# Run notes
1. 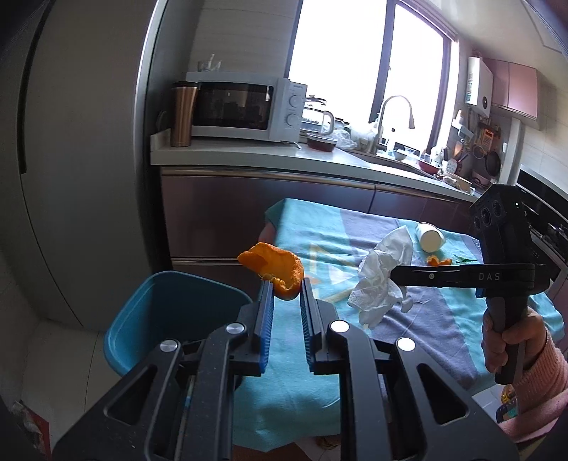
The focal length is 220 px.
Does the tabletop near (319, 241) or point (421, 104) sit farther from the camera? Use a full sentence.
Of the tabletop near (319, 241) and point (421, 104), the camera is farther from point (421, 104).
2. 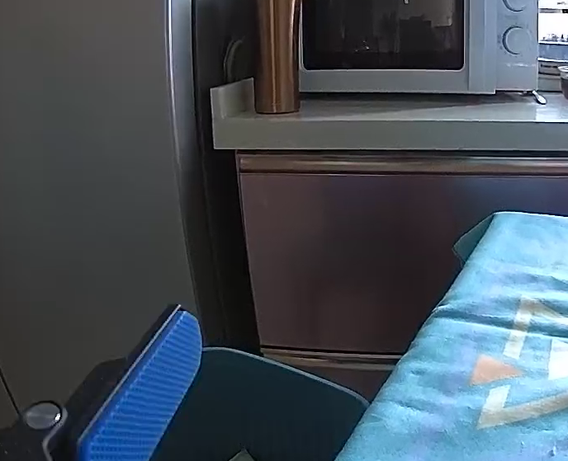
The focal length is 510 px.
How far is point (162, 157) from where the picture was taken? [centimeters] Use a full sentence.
Relative to the camera, point (162, 157) sits at a depth of 64.2 centimetres.
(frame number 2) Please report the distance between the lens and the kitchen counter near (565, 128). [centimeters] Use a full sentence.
The estimated depth of the kitchen counter near (565, 128) from the camera is 58.3 centimetres.
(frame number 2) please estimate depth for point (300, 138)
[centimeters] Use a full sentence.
Point (300, 138) sits 67.6 centimetres from the camera.
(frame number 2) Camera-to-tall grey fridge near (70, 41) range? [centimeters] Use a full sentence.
The depth of the tall grey fridge near (70, 41) is 62.0 centimetres.
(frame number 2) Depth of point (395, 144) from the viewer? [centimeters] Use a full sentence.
The distance from the camera to point (395, 144) is 64.7 centimetres.
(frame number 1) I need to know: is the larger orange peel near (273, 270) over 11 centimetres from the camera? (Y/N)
Y
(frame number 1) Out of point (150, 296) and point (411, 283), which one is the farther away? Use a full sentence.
Of point (150, 296) and point (411, 283), the one with the larger depth is point (150, 296).
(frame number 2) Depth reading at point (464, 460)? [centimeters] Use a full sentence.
Point (464, 460) appears at a camera distance of 21.8 centimetres.
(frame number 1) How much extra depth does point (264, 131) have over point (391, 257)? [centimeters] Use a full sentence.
The range offset of point (264, 131) beyond point (391, 257) is 53.3 centimetres.
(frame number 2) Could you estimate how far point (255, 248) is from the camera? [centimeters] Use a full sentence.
Point (255, 248) sits 76.1 centimetres from the camera.
